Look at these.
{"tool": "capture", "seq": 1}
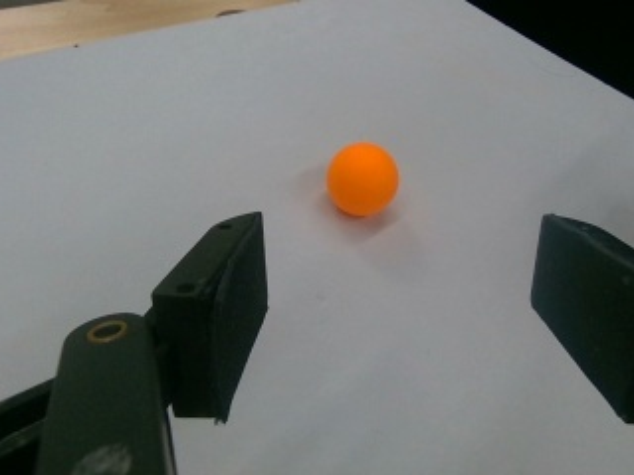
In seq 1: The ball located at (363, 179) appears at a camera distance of 224 millimeters.
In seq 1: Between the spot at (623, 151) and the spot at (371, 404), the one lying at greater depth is the spot at (623, 151).
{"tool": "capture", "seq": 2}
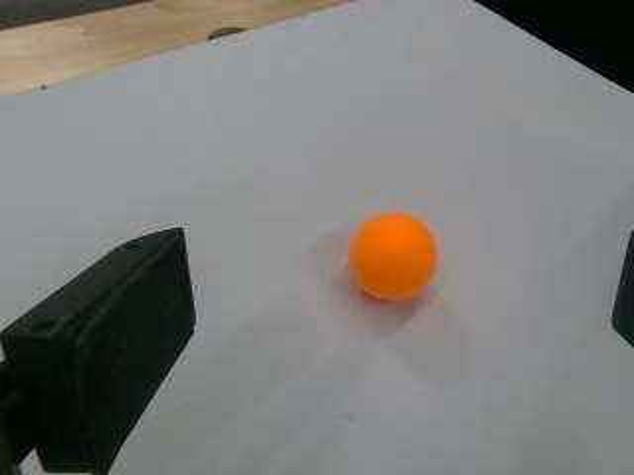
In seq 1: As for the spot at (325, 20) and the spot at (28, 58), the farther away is the spot at (325, 20).
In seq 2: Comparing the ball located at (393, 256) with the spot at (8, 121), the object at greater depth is the spot at (8, 121).
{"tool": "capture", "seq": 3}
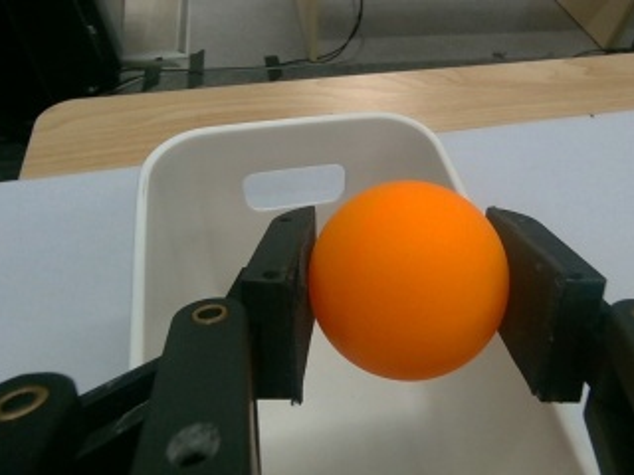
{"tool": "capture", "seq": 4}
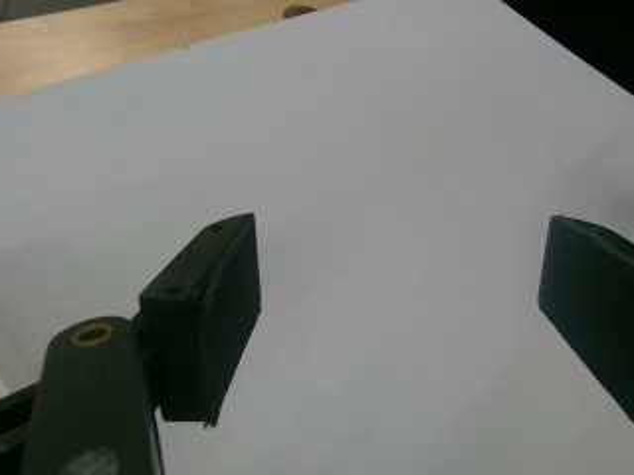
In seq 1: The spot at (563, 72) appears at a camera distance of 406 millimeters.
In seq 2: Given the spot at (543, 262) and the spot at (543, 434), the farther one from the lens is the spot at (543, 262).
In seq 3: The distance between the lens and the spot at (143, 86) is 1431 millimeters.
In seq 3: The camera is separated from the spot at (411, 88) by 360 millimeters.
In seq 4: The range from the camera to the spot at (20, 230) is 245 millimeters.
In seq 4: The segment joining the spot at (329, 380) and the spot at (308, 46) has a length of 291 millimeters.
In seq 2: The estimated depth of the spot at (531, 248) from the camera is 237 millimeters.
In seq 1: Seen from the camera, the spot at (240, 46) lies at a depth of 341 millimeters.
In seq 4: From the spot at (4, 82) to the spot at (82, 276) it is 186 millimeters.
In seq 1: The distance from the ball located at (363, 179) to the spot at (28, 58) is 237 millimeters.
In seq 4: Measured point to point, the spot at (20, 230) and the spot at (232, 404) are 149 millimeters apart.
